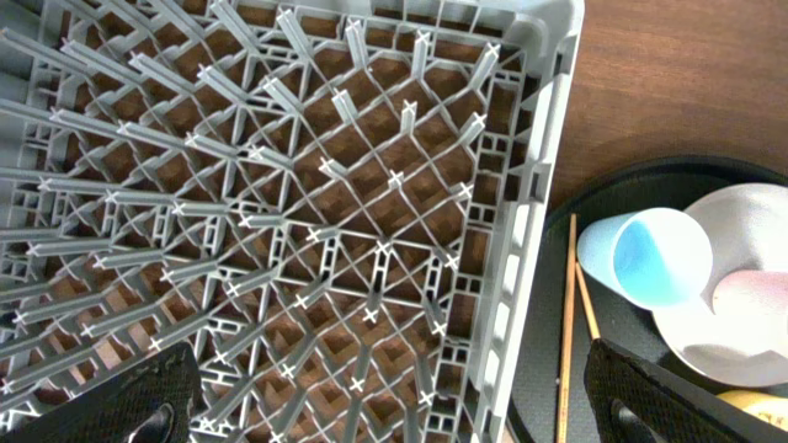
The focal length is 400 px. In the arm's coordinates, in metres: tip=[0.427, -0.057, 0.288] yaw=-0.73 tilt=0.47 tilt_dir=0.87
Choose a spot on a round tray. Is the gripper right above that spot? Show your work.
Round tray: pixel (669, 182)
Going straight down, the gripper lands at: (398, 262)
Gap right in the image ≈ 0.260 m
Gap up in the image ≈ 0.080 m
Image right, in the arm's axes = (cos(yaw), sin(yaw)) = (cos(-0.73), sin(-0.73)) = (0.745, -0.667)
Image up, in the arm's axes = (-sin(yaw), cos(yaw)) = (0.667, 0.745)
Move = gap right × image right + gap up × image up = 0.260 × (0.745, -0.667) + 0.080 × (0.667, 0.745) = (0.247, -0.114) m
New position = tip + move = (0.427, -0.057) + (0.247, -0.114) = (0.674, -0.171) m
Distance to move = √(0.247² + (-0.114)²) = 0.272 m
Lined up (within 0.02 m)? 0.272 ≥ 0.02, so no
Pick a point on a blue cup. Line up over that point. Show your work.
Blue cup: pixel (644, 250)
Going straight down, the gripper lands at: (398, 262)
Gap right in the image ≈ 0.221 m
Gap up in the image ≈ 0.015 m
Image right, in the arm's axes = (cos(yaw), sin(yaw)) = (cos(-0.73), sin(-0.73)) = (0.745, -0.667)
Image up, in the arm's axes = (-sin(yaw), cos(yaw)) = (0.667, 0.745)
Move = gap right × image right + gap up × image up = 0.221 × (0.745, -0.667) + 0.015 × (0.667, 0.745) = (0.175, -0.136) m
New position = tip + move = (0.427, -0.057) + (0.175, -0.136) = (0.602, -0.193) m
Distance to move = √(0.175² + (-0.136)²) = 0.222 m
Lined up already (within 0.02 m)? 0.222 ≥ 0.02, so no
